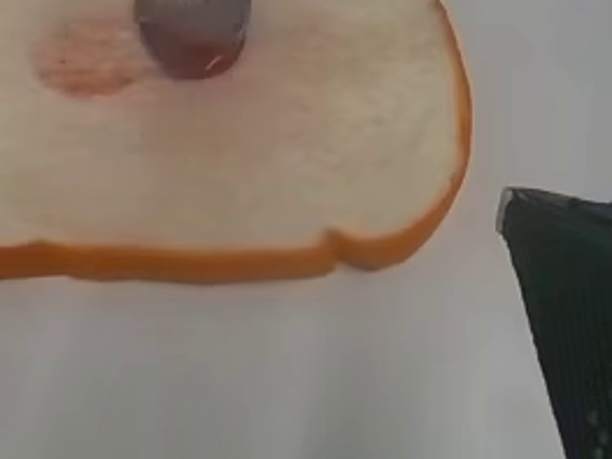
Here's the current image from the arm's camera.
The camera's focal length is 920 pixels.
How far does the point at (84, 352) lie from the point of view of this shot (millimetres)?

197

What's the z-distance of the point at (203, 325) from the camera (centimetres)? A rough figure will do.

20

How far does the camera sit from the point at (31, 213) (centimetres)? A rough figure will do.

21

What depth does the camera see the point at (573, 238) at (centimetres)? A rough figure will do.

9

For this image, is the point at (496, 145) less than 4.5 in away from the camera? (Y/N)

N

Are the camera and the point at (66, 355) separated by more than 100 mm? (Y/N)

Y

